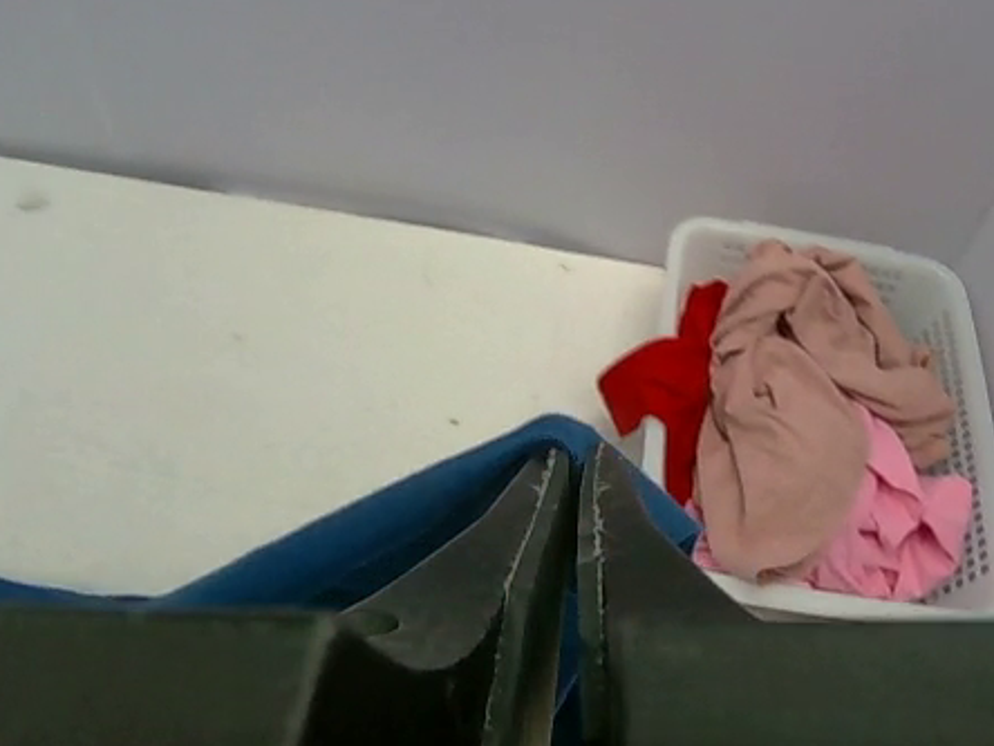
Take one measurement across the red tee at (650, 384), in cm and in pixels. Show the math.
Actual size: about 8.5 cm
Edge pixels: (601, 376), (709, 394)
Apparent size = sqrt((709 - 601)^2 + (394 - 376)^2) = 109 px
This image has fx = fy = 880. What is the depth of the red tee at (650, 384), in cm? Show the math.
Depth = focal length * actual size / apparent size = 880 * 8.5 / 109 = 68.6 cm
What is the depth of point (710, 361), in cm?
69.4
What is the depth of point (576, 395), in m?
0.77
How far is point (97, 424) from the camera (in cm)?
69.9
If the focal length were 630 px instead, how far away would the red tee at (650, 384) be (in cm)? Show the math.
Depth = focal length * actual size / apparent size = 630 * 8.5 / 109 = 49.1 cm
